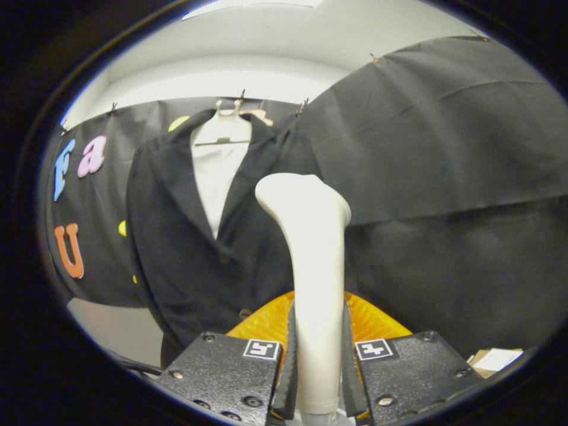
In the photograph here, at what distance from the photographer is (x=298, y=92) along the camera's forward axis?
1.055 metres

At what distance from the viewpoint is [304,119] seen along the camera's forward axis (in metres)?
0.913

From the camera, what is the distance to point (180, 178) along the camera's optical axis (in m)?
0.285

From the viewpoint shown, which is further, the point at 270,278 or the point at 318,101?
the point at 318,101

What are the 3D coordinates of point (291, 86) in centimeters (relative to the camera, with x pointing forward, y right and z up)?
(104.4, -0.6, 100.6)

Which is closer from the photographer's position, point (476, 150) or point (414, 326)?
point (476, 150)

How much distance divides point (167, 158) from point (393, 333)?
387mm

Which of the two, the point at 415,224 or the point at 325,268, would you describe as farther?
the point at 415,224

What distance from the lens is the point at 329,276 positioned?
109 millimetres

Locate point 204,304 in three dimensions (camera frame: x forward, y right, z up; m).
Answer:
(0.247, -0.134, -0.159)

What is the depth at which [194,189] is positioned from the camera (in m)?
0.294

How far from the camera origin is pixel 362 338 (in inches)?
2.73

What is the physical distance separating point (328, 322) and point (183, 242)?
9.84 inches

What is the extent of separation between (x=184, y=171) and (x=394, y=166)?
0.536 metres

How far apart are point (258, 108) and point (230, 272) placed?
1.012 m

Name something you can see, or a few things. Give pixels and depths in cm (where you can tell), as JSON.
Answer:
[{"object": "black jacket", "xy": [187, 248], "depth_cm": 26.1}, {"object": "garment steamer", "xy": [312, 266], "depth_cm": 11.4}, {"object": "pale hanger", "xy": [229, 127]}, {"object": "cardboard box", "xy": [495, 360]}]

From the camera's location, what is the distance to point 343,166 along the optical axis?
0.678 m

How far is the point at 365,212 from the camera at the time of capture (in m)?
0.593
